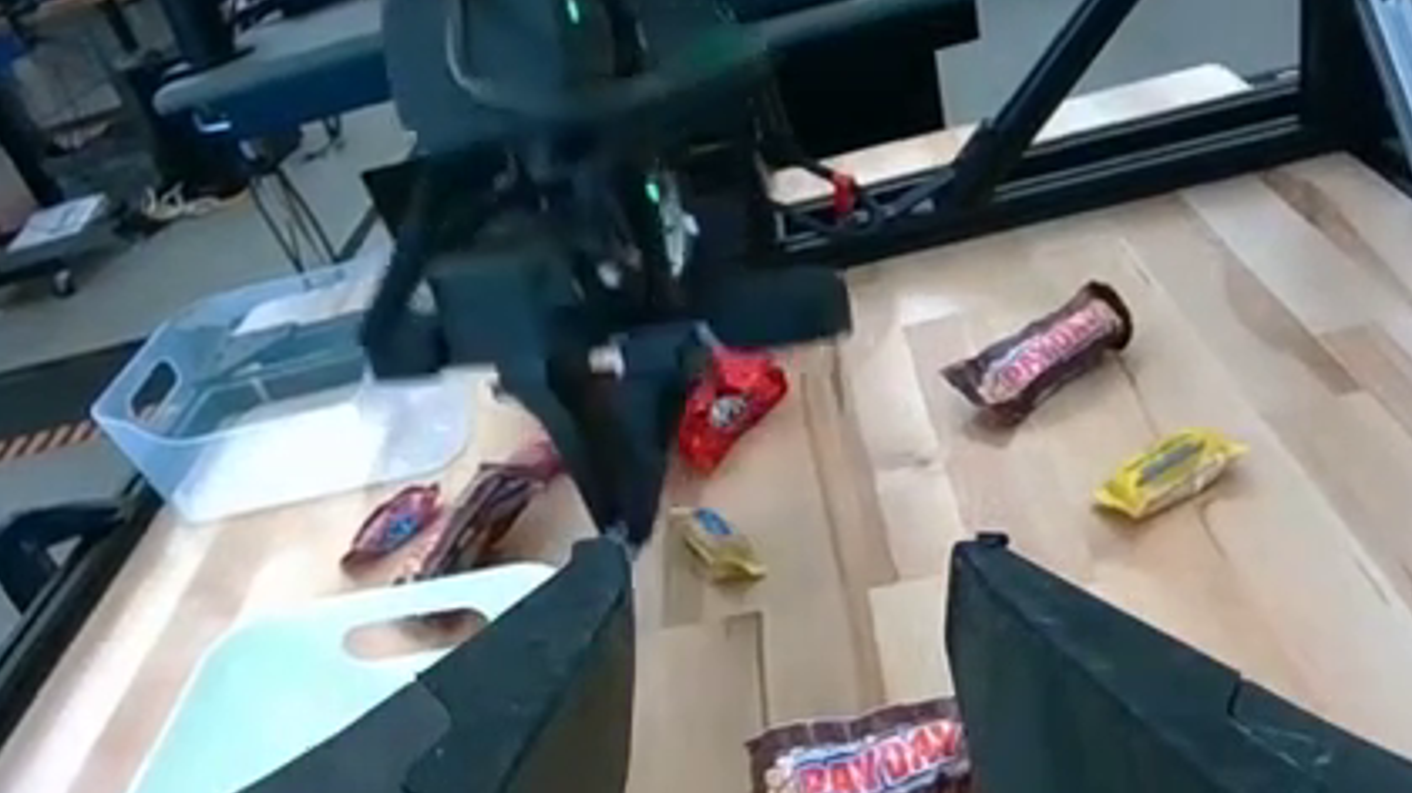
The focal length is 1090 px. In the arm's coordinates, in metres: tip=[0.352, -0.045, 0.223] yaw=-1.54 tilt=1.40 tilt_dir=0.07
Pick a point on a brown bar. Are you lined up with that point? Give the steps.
Brown bar: pixel (862, 767)
Spot straight below the gripper: below the picture
Gap right in the picture ≈ -0.007 m
Gap up in the picture ≈ 0.149 m
Picture right, in the arm's axes = (cos(yaw), sin(yaw)) = (cos(-1.54), sin(-1.54)) = (0.031, -1.000)
Picture up, in the arm's axes = (-sin(yaw), cos(yaw)) = (1.000, 0.031)
Move = gap right × picture right + gap up × picture up = -0.007 × (0.031, -1.000) + 0.149 × (1.000, 0.031) = (0.149, 0.012) m
Target = tip + move = (0.352, -0.045) + (0.149, 0.012) = (0.501, -0.033) m
Length of the move = √(0.149² + 0.012²) = 0.149 m
Lined up (within 0.02 m)? 0.149 ≥ 0.02, so no
